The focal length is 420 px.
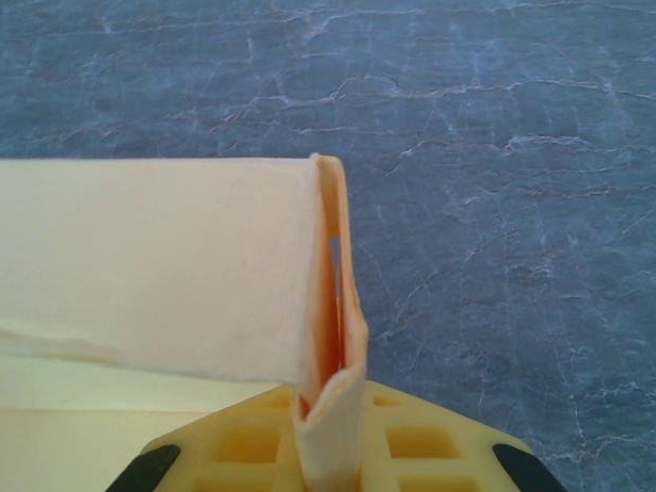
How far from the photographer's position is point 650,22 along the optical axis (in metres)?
0.230

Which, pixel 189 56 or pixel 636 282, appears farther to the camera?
pixel 189 56

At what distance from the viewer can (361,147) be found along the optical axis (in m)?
0.206

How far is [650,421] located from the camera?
0.454 ft

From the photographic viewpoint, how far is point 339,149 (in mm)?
206

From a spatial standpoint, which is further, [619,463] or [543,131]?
[543,131]

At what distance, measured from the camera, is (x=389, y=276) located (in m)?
0.172

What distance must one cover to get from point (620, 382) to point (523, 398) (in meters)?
0.035

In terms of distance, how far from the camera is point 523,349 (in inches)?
6.04

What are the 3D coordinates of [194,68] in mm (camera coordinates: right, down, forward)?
(-79, -105, 245)

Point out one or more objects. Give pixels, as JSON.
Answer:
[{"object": "paper box", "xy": [333, 343]}]

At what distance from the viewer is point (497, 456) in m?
0.061

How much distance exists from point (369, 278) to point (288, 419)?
0.341 ft

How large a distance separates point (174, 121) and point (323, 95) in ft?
0.270

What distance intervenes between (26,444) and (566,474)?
0.611ft

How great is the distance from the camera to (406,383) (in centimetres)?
15.2

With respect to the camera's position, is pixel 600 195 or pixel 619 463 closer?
pixel 619 463

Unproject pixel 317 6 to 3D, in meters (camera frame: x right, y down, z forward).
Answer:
(-0.007, -0.153, 0.264)
